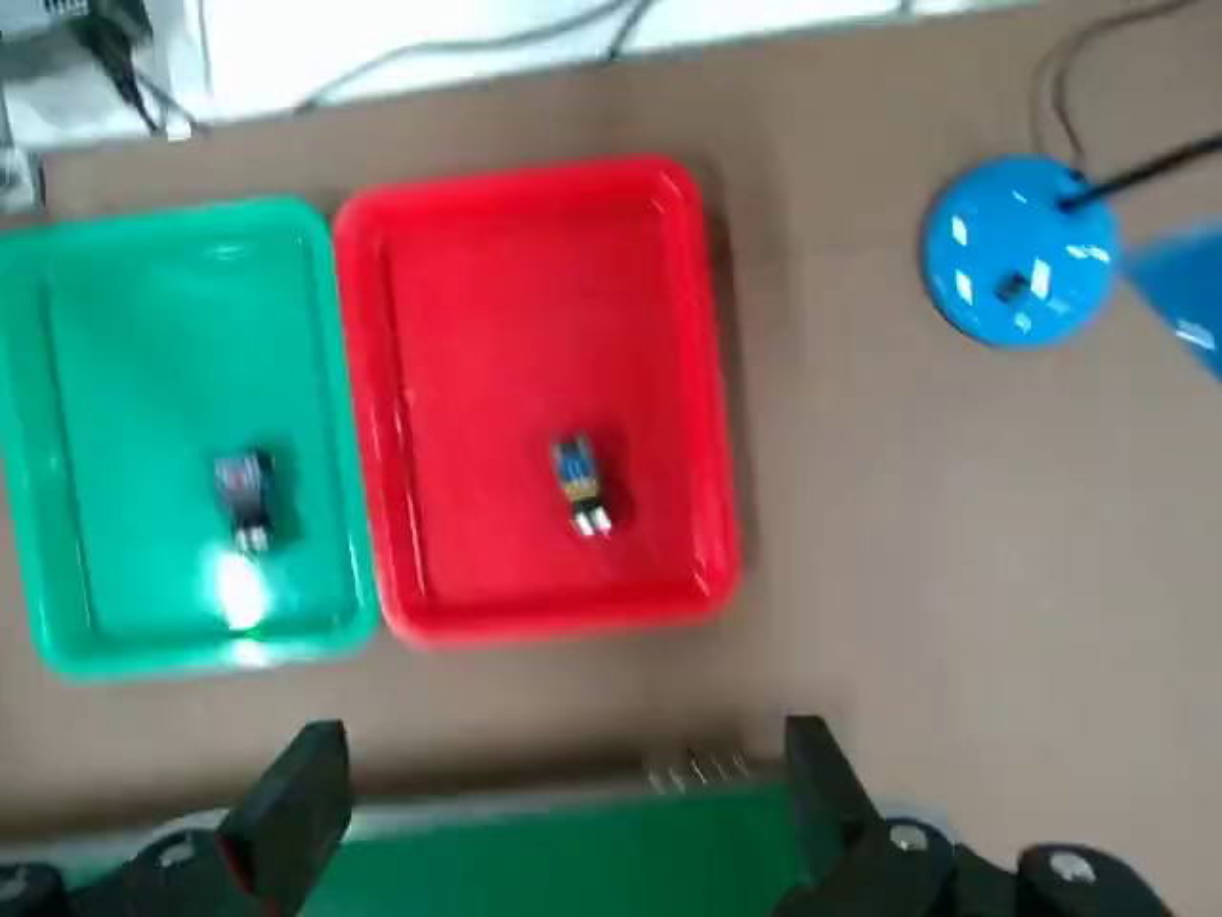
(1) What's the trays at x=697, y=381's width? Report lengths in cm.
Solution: 26.3
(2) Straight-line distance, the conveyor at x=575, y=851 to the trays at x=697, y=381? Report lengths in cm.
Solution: 33.8
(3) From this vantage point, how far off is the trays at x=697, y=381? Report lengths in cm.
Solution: 53.3
